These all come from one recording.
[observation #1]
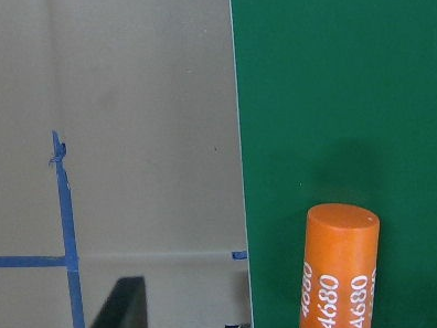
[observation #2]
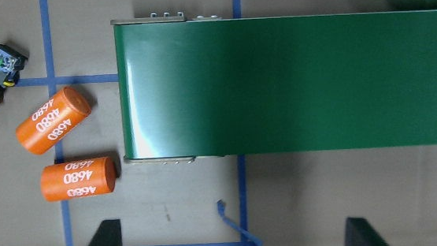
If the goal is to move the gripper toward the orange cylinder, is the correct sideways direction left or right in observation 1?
Right
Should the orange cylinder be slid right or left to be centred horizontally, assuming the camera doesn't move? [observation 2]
Right
